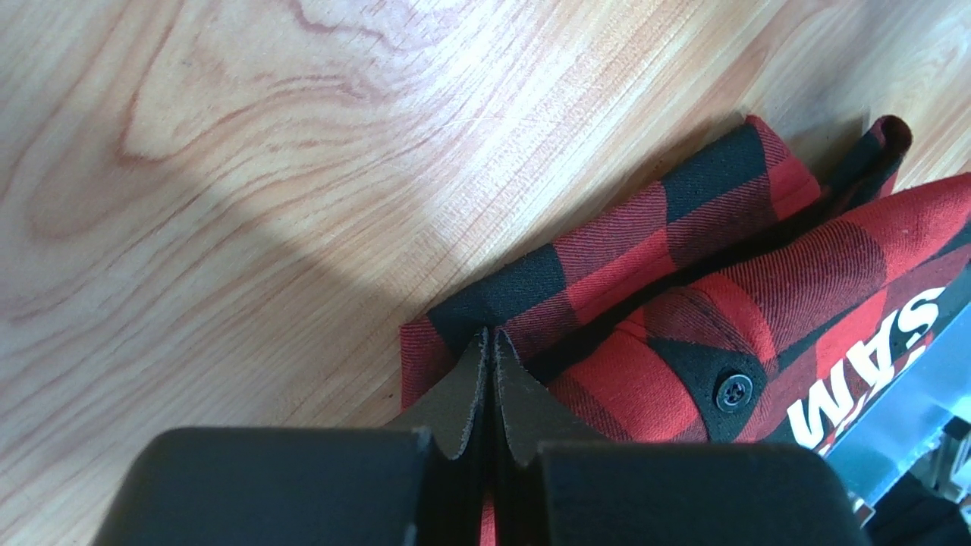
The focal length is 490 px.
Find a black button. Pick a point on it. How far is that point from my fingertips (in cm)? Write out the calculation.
Where the fingertips would meet: pixel (489, 340), depth ≈ 14.9 cm
Black button: pixel (733, 395), depth ≈ 13.3 cm
Ahead = object depth − fingertip depth = 13.3 − 14.9 = -1.6 cm
Right of the fingertips ≈ 6.6 cm
Down from the fingertips ≈ 1.3 cm
Total distance = √(ahead² + right² + down²) = √((-1.6)² + 6.6² + 1.3²) = 6.9 cm
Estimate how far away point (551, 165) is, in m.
0.14
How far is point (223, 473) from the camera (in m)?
0.03
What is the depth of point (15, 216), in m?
0.09
